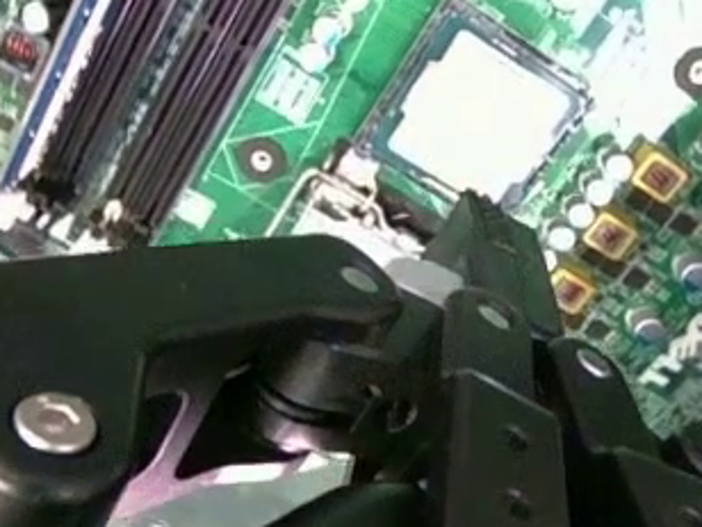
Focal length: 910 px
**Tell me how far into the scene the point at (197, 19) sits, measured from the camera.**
8.1 in.

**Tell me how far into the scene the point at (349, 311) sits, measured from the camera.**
4.3 in.

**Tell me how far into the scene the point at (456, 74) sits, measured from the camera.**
8.1 in.

